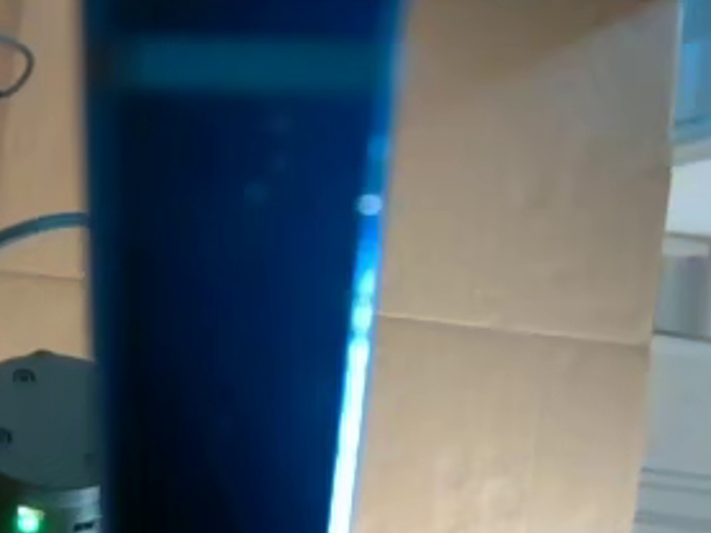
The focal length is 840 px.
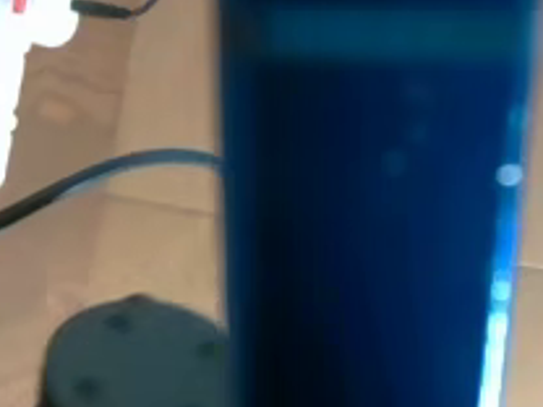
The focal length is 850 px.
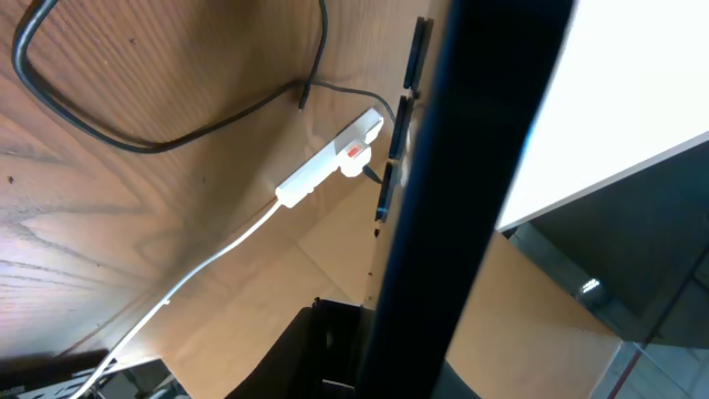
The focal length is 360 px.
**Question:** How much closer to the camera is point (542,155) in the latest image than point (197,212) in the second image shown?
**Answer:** 0.35 meters

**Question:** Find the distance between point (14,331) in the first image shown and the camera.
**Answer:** 0.95 meters

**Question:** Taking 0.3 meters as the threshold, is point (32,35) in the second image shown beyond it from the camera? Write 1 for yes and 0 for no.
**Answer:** 1

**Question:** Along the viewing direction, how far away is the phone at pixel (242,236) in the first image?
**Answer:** 0.05 meters

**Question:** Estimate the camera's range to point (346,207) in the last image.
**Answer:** 0.99 meters

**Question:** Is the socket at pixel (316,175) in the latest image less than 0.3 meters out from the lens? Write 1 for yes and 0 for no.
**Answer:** 0

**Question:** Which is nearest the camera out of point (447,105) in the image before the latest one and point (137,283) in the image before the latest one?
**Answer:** Point (447,105) in the image before the latest one

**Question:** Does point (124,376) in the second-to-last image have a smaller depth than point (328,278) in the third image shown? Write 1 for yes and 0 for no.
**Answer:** 1

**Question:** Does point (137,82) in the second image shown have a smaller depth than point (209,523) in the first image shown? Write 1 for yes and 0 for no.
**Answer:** 0

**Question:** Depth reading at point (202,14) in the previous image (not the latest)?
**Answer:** 0.99 meters

